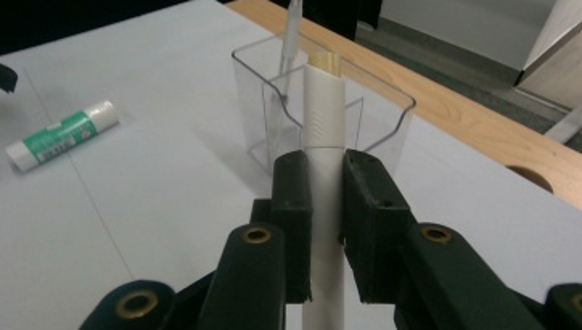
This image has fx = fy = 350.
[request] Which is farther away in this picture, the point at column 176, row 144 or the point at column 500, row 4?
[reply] The point at column 500, row 4
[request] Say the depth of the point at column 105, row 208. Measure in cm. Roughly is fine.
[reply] 29 centimeters
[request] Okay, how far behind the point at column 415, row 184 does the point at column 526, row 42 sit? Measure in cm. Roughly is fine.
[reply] 109 centimeters
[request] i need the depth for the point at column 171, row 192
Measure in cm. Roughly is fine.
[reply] 30 centimeters
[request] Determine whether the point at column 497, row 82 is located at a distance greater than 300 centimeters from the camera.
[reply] No
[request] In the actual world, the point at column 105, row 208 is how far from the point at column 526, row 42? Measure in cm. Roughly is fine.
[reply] 165 centimeters
